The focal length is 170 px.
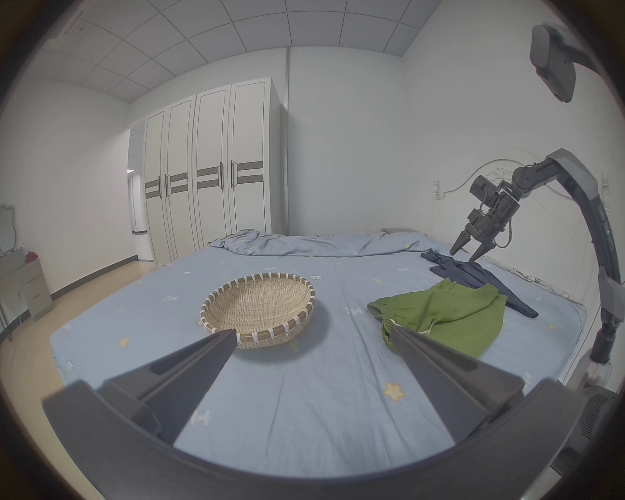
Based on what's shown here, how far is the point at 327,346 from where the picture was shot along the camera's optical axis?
0.329 metres

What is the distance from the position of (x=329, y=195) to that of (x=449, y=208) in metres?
1.220

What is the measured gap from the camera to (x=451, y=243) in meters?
1.140

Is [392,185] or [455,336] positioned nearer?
[455,336]

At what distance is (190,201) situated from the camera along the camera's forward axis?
137.4 centimetres

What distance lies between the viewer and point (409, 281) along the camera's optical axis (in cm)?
60.6

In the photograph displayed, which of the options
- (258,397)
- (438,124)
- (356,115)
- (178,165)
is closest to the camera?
(258,397)

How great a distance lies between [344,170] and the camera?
5.840 feet

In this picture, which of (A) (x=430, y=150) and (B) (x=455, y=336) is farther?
(A) (x=430, y=150)

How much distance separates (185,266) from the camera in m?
0.768

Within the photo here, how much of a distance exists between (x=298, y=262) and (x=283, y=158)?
1.429 meters

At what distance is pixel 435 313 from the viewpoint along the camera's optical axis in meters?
0.360

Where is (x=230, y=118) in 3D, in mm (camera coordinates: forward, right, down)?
(1187, -737, -1184)

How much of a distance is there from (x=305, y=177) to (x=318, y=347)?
1804 millimetres

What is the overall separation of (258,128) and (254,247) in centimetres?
106.9

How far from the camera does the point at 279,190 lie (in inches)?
68.05

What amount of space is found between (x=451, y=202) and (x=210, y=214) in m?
2.118

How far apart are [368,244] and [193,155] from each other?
172.3cm

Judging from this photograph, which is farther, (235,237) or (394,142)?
(394,142)

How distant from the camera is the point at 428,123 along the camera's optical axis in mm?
1244

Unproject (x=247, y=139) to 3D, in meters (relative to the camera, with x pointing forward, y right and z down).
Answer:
(1.253, -0.571, -0.960)

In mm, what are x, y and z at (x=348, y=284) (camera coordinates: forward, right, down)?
(607, 131, 125)

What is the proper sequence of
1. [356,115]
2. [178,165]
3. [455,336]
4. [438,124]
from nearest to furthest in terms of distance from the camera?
[455,336]
[438,124]
[178,165]
[356,115]
